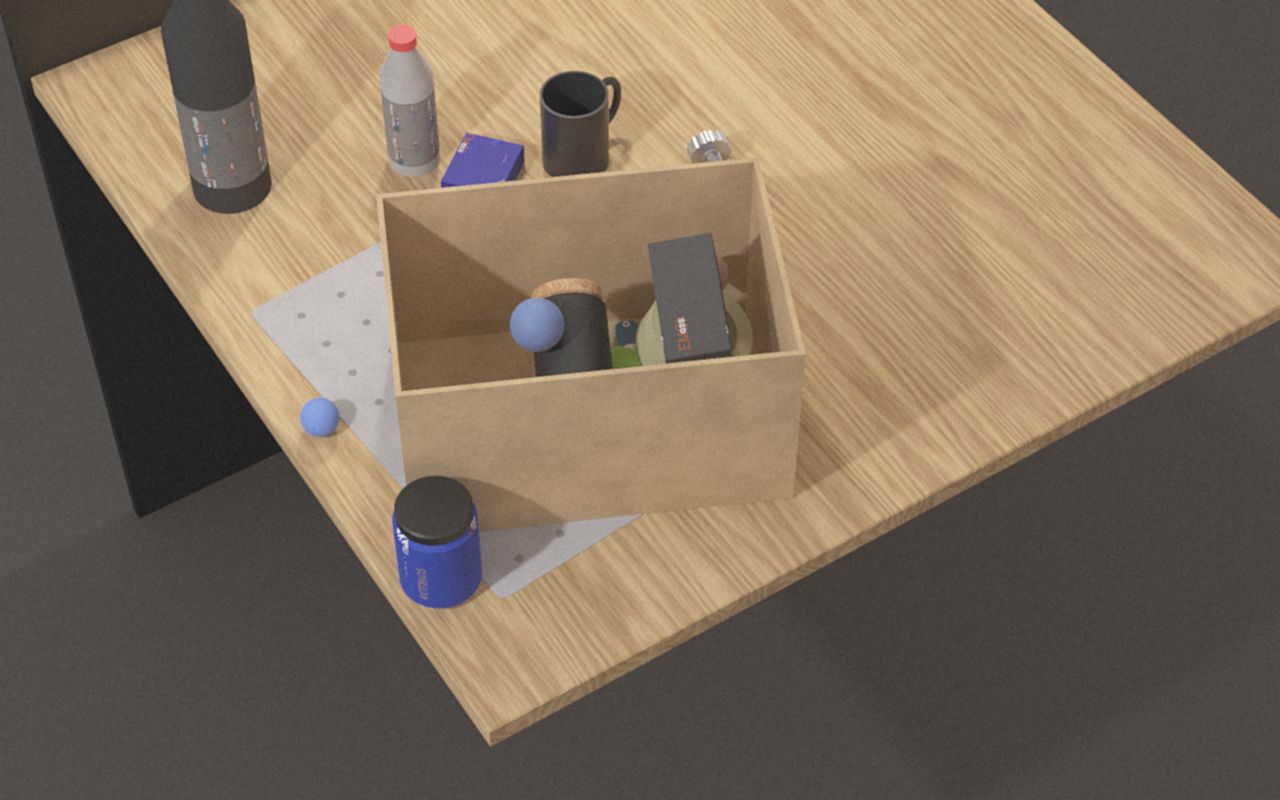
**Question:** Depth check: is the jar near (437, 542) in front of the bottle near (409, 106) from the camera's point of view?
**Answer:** Yes.

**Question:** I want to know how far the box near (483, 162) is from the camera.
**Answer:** ~8.6 feet.

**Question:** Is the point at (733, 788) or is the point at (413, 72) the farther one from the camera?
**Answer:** The point at (733, 788).

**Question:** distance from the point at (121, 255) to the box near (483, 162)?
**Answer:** ~2.1 feet.

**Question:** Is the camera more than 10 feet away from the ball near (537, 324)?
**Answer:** No.

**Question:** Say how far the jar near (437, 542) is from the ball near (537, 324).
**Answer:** ~0.8 feet.

